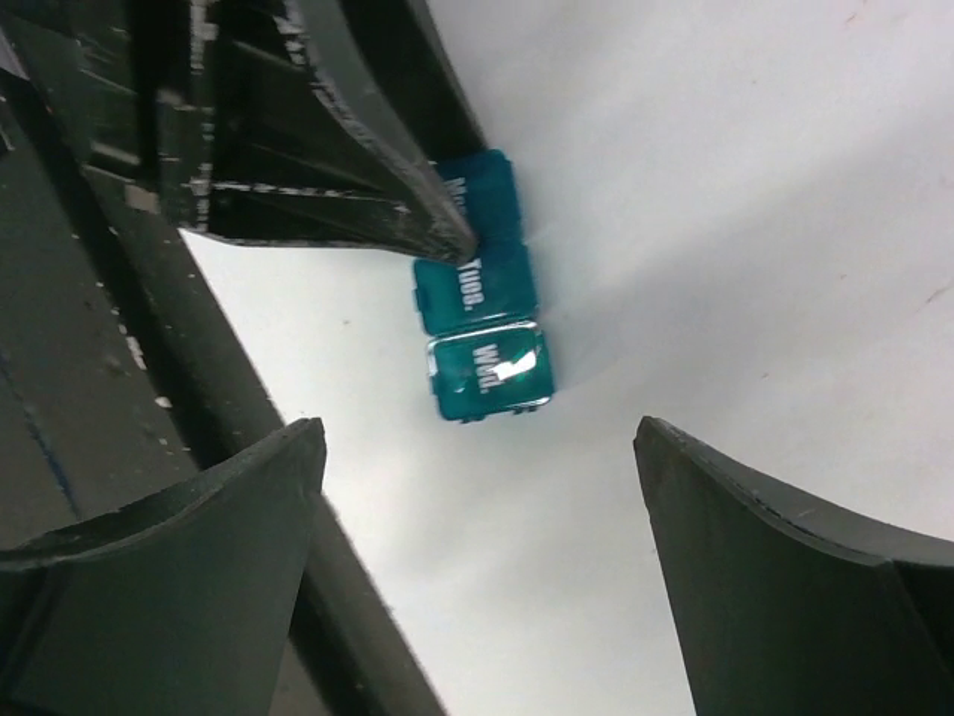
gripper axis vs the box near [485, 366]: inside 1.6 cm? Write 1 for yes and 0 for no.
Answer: 0
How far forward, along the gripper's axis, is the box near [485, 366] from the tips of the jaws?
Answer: 4.3 cm.
